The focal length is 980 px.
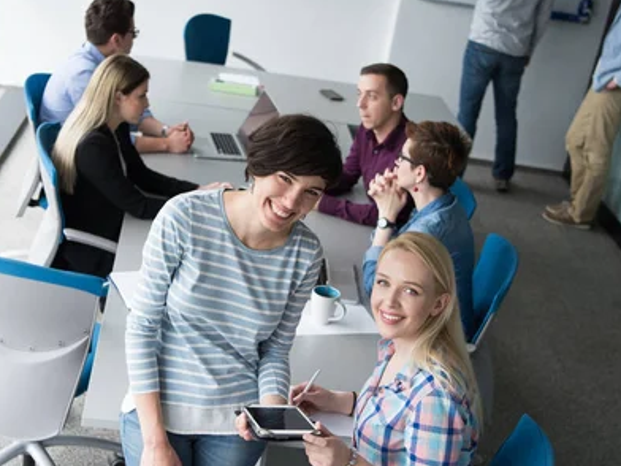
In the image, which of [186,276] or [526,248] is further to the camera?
[526,248]

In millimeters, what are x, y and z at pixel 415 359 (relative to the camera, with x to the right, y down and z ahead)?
(236, 283, 2214)

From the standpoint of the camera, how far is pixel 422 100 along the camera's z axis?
5.70 m

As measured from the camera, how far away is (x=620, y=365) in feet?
15.3

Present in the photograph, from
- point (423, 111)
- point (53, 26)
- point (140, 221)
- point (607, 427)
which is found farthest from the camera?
point (53, 26)

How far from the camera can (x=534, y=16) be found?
20.6ft

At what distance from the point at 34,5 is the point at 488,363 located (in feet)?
15.6

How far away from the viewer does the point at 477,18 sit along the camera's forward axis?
6.31 metres

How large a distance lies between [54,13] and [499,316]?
376 cm

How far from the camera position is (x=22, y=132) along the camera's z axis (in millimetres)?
6141

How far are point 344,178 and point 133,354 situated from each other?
6.76 feet

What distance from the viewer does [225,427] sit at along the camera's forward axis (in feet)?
7.39

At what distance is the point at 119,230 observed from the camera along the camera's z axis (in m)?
3.58

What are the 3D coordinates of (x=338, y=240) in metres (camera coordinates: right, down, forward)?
(0.10, 0.03, 3.62)

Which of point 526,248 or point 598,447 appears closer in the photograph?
point 598,447

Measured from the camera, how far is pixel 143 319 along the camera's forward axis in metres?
2.21

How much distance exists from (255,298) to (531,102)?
518 centimetres

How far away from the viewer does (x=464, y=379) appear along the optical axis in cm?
221

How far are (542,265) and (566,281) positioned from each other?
0.21 metres

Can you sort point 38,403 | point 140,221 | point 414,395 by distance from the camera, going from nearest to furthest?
1. point 414,395
2. point 38,403
3. point 140,221

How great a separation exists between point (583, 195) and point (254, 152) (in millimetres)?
4442

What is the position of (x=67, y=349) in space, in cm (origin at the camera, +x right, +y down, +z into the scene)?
(-67, 32, 267)

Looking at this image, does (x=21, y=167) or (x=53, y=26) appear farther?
(x=53, y=26)
